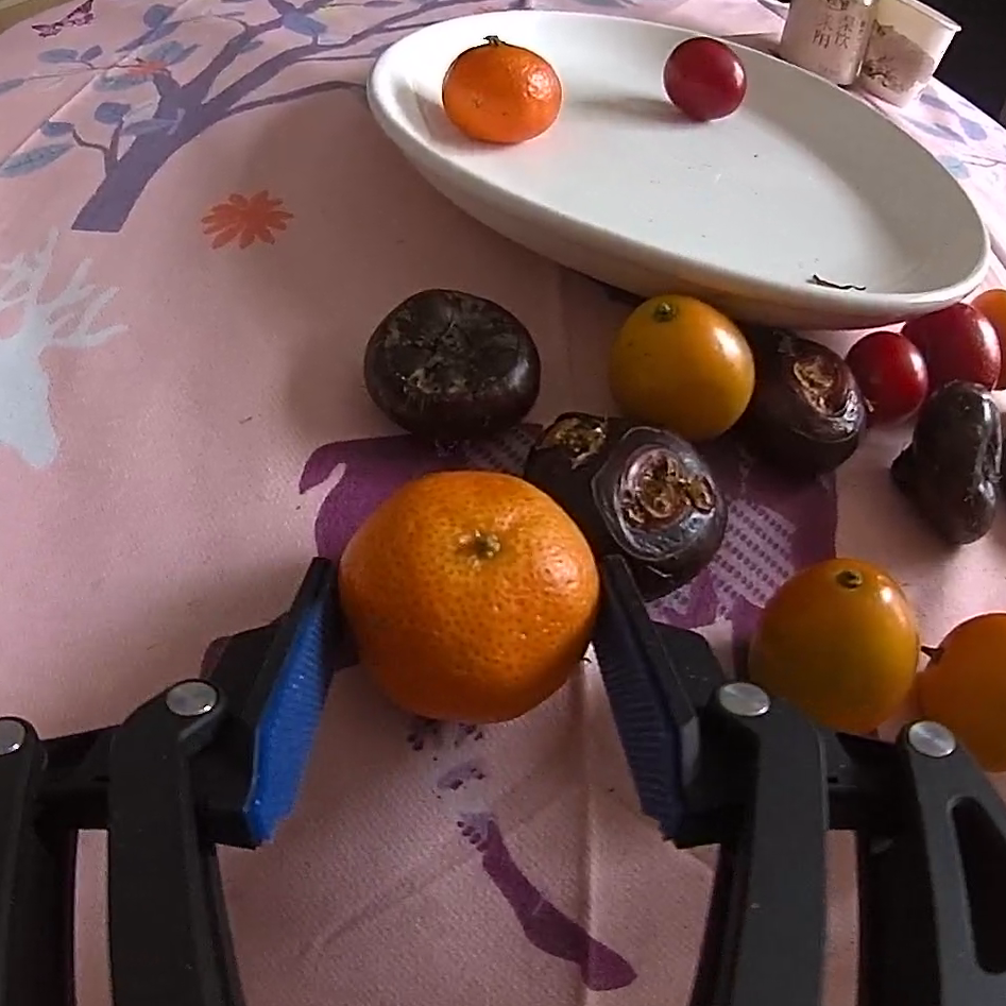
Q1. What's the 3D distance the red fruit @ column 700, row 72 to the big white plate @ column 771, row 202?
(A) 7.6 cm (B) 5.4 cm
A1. A

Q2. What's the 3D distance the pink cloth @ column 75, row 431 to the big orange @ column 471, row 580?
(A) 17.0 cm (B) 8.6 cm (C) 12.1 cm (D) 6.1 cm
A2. C

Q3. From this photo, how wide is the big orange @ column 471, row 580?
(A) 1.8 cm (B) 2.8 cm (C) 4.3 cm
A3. C

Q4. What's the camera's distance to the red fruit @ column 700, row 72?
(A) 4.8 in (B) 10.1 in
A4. B

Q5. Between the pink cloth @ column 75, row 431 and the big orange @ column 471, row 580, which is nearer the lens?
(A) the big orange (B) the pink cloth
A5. A

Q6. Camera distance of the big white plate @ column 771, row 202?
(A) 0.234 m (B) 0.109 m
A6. A

